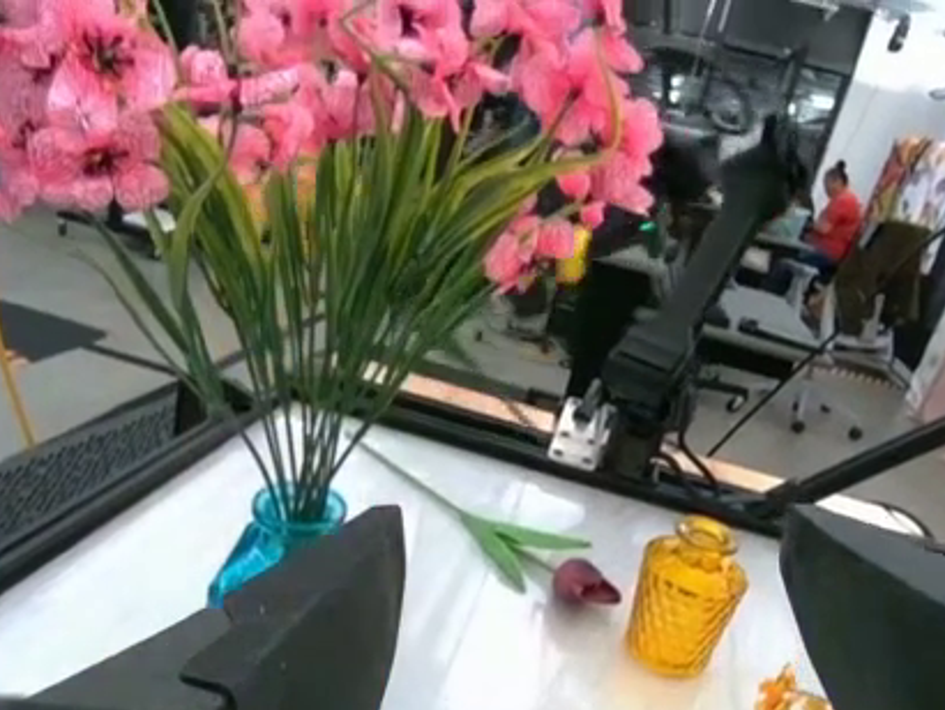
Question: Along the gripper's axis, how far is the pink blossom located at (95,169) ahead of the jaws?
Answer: 13.9 cm

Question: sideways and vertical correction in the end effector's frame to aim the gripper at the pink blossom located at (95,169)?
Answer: 14.0 cm left; 5.1 cm up

